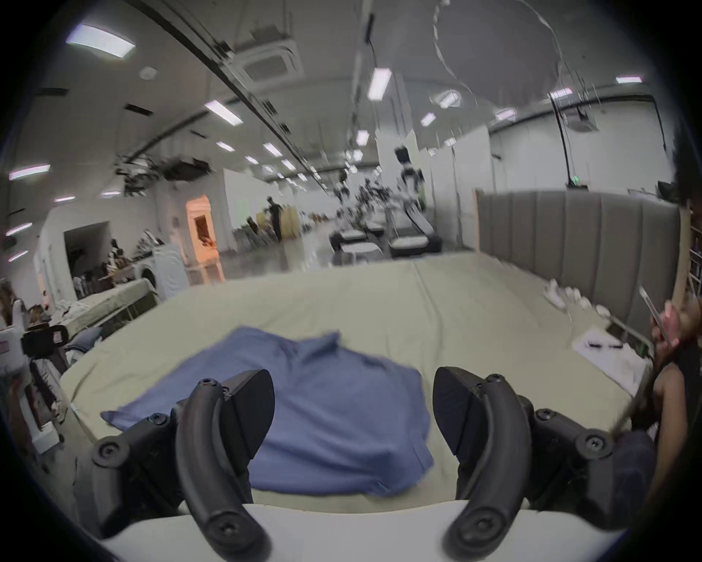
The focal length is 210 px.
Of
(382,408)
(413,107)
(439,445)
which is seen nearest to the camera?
(439,445)

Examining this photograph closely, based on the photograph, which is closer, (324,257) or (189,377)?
(189,377)

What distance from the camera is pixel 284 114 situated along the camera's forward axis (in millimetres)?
5897

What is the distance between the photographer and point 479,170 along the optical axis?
223.5cm

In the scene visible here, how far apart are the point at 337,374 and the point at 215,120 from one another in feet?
29.165

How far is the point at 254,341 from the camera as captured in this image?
1.594ft

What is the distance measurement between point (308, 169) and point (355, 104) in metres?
3.178

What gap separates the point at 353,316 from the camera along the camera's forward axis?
585mm

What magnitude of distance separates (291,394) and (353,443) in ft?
0.483

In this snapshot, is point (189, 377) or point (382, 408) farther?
point (189, 377)

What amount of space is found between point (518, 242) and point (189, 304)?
1613 mm

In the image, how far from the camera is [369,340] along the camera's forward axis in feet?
1.526

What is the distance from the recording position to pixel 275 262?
436.8 centimetres

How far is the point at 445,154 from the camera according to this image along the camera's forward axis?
304.6 centimetres

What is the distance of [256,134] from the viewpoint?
626.7cm

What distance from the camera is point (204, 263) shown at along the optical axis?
5.828 m

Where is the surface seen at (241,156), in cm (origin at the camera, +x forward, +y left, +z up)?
(673.3, 446.5, 511.2)

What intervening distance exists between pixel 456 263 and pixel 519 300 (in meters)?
0.467

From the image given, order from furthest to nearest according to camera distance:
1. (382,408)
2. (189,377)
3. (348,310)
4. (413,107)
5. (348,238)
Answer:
(413,107) > (348,238) > (348,310) > (189,377) > (382,408)

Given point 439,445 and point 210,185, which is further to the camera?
point 210,185

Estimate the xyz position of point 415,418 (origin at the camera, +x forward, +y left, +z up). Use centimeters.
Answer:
(24.5, -9.2, -19.4)

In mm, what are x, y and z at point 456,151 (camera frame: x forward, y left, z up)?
(2651, -1705, 2097)

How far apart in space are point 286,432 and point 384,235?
5205 mm
